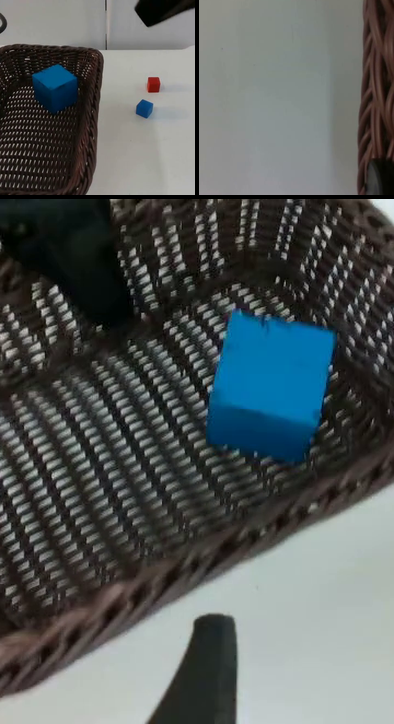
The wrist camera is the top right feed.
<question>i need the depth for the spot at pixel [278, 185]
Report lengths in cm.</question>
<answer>roughly 27.7 cm</answer>
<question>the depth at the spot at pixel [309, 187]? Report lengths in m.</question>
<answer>roughly 0.293 m</answer>
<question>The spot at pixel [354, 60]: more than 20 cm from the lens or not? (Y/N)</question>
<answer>Y</answer>
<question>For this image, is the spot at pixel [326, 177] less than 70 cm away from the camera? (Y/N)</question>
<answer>Y</answer>
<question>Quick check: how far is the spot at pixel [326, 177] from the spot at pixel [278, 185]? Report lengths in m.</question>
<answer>roughly 0.053 m</answer>
